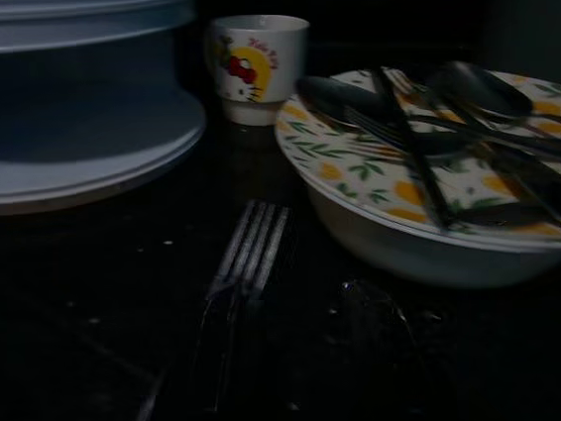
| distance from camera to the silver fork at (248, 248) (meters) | 0.188 |
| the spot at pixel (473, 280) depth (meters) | 0.172 |
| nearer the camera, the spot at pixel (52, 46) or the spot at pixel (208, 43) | spot at pixel (52, 46) |
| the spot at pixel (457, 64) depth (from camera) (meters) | 0.268 |
